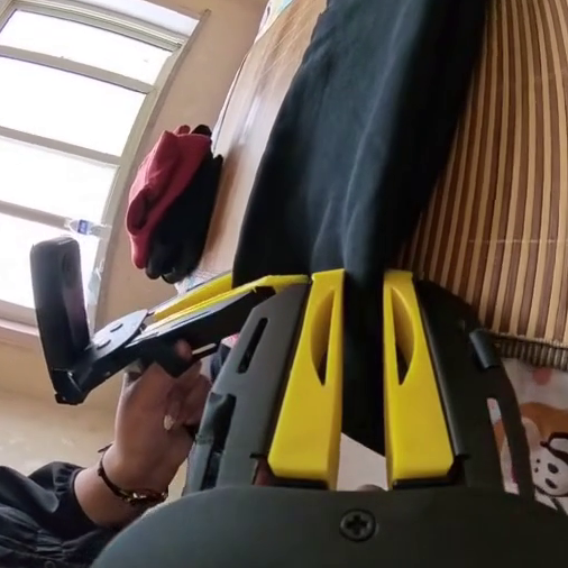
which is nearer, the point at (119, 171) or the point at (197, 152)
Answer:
Of the two, the point at (119, 171) and the point at (197, 152), the one nearest the camera is the point at (197, 152).
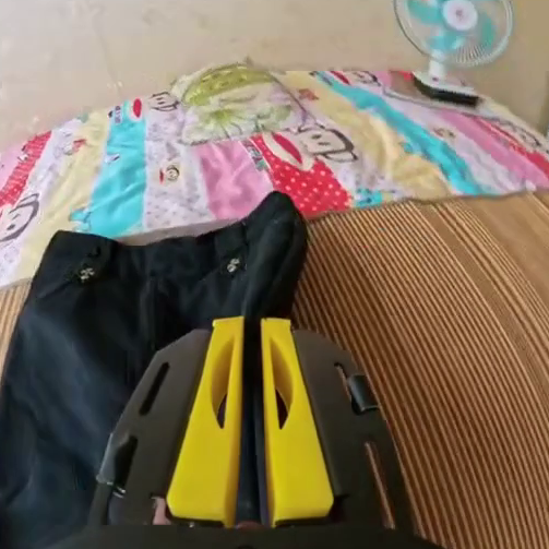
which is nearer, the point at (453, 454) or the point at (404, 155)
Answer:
Of the two, the point at (453, 454) and the point at (404, 155), the one nearest the camera is the point at (453, 454).
